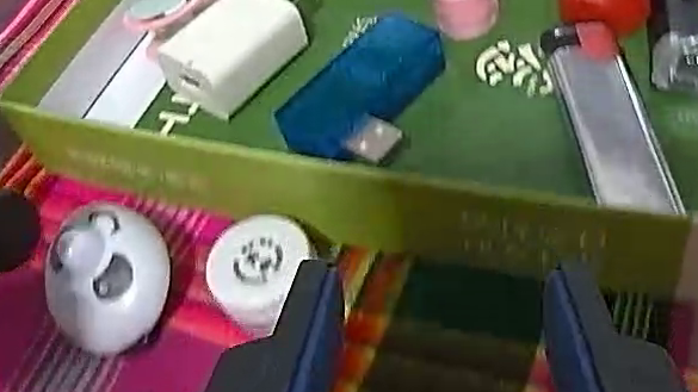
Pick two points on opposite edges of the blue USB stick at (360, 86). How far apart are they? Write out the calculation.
Actual size ≈ 2.7 cm
Opposite edges: (332, 58), (397, 124)
Apparent size = √((397 − 332)² + (124 − 58)²) = 93 px
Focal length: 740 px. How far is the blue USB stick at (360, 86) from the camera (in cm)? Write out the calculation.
Depth = focal length × actual size / apparent size = 740 × 2.7 / 93 = 21.5 cm
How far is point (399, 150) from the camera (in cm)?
20.6
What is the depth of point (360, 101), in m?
0.20
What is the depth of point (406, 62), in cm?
21.2
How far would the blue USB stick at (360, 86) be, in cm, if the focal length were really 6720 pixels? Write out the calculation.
Depth = focal length × actual size / apparent size = 6720 × 2.7 / 93 = 195.1 cm
